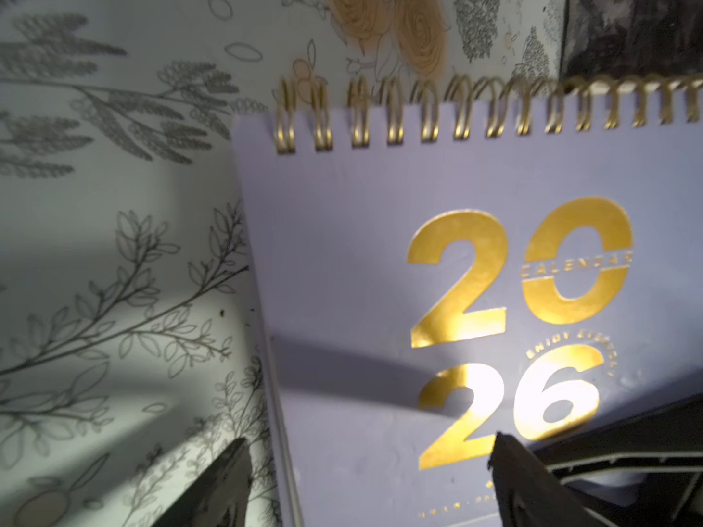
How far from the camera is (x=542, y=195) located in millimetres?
80

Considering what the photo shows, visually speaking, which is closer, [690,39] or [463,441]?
[463,441]

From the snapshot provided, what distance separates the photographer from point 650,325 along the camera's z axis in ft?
0.328

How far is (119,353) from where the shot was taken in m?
0.086

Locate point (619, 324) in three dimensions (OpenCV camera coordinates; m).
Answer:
(0.085, 0.018, 0.098)

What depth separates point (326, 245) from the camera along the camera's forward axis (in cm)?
7.5

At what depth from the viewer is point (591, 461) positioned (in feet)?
0.352

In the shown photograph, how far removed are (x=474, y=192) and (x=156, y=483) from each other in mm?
115

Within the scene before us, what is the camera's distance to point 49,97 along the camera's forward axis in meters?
0.075

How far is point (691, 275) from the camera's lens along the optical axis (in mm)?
96

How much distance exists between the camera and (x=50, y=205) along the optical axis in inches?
3.00

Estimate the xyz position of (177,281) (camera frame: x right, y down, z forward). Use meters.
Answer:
(-0.048, 0.005, 0.094)

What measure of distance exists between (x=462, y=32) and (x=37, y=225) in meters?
0.199

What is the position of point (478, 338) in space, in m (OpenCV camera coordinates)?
(0.037, 0.020, 0.092)

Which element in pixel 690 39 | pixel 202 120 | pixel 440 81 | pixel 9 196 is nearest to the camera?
pixel 9 196

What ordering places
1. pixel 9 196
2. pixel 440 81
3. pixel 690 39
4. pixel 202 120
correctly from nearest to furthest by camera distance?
1. pixel 9 196
2. pixel 202 120
3. pixel 440 81
4. pixel 690 39

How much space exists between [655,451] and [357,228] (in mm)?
125

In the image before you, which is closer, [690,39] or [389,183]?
[389,183]

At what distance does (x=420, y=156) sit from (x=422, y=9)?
4.83 inches

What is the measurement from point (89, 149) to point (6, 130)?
0.043 ft

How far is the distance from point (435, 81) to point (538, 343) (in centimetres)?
13.0

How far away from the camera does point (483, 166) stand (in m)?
0.076
